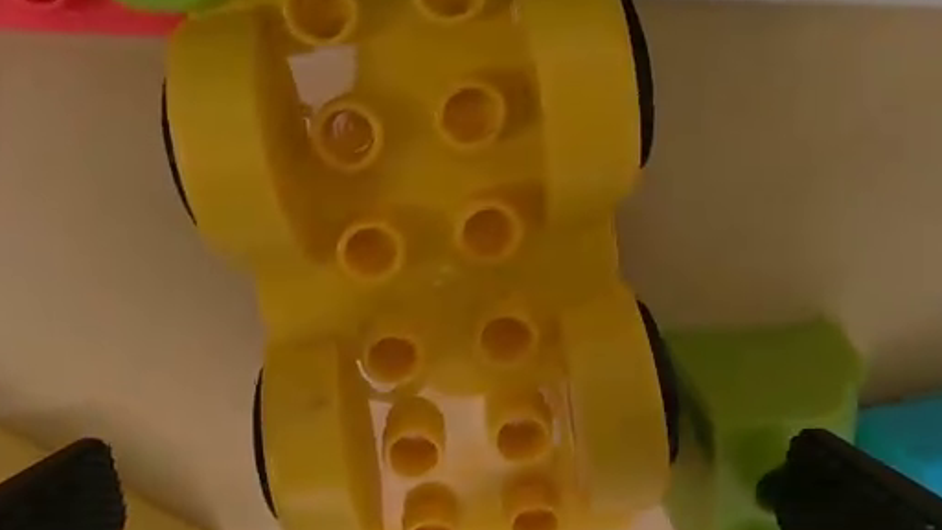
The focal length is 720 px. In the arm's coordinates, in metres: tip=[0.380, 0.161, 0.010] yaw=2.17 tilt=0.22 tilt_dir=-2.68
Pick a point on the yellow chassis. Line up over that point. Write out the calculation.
Yellow chassis: pixel (444, 254)
Spot straight below the gripper: (449, 435)
Offset right in the picture: about -0.001 m
Offset up in the picture: about 0.027 m
Picture right, in the arm's axes = (cos(yaw), sin(yaw)) = (cos(2.17), sin(2.17)) = (-0.564, 0.826)
Picture up, in the arm's axes = (-sin(yaw), cos(yaw)) = (-0.826, -0.564)
Move = offset right * picture right + offset up * picture up = -0.001 * (-0.564, 0.826) + 0.027 * (-0.826, -0.564) = (-0.022, -0.016) m
Goal = tip + move = (0.380, 0.161) + (-0.022, -0.016) = (0.358, 0.145) m
Distance to move = sqrt((-0.022)^2 + (-0.016)^2) = 0.027 m
Already lined up (within 0.02 m)? 0.027 >= 0.02, so no
